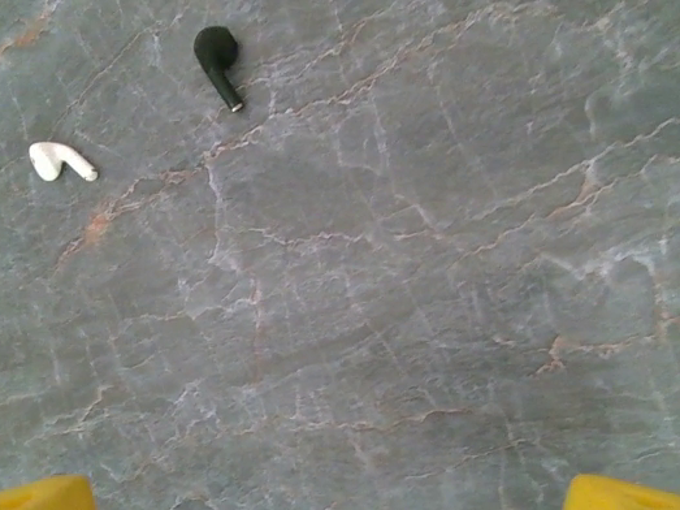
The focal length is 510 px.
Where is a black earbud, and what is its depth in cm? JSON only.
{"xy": [217, 63], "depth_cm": 19.6}
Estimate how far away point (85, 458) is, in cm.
22.9
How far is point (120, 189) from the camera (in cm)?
22.0
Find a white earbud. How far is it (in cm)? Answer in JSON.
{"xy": [47, 159], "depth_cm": 22.4}
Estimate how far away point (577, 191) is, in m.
0.161
